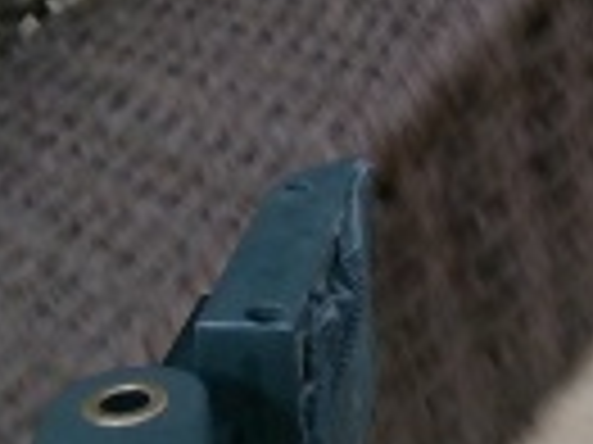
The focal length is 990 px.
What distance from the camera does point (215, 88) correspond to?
1.084 ft

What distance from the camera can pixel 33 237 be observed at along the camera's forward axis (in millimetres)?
304

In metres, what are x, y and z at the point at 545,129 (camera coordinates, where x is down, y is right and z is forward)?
(-0.018, 0.047, 0.182)

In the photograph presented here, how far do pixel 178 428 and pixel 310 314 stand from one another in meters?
0.01

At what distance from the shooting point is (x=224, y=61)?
0.34 m

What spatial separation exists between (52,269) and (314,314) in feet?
0.74

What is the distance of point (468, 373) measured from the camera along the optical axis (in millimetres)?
195

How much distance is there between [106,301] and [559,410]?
125 millimetres

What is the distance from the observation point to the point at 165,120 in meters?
0.33

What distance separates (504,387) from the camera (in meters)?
0.21

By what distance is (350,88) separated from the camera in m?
0.31

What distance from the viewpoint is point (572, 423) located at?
9.17 inches

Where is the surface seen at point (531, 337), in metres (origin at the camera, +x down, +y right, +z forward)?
(0.026, 0.052, 0.215)

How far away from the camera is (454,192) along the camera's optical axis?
0.17 meters

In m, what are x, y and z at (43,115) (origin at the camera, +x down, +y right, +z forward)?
(-0.035, -0.081, 0.341)
